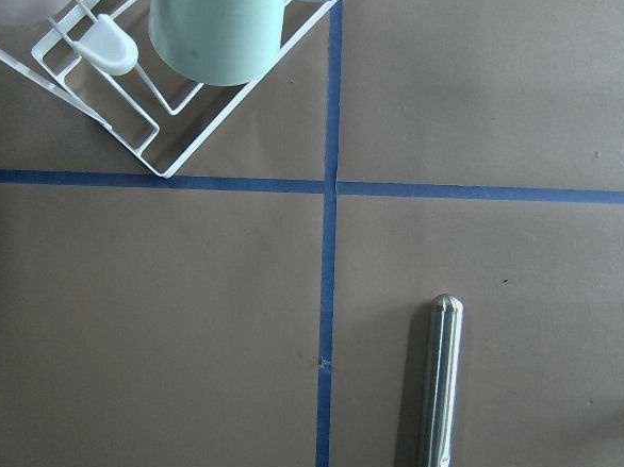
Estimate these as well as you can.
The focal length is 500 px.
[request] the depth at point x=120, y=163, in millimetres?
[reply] 365 millimetres.
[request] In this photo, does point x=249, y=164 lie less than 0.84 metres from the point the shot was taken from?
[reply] Yes.
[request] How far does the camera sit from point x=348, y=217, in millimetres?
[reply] 371 millimetres.
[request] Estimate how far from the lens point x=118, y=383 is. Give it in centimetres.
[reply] 36.2 centimetres.
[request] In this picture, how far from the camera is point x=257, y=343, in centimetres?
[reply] 36.7 centimetres.
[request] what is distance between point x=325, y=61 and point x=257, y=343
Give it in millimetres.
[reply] 217 millimetres.
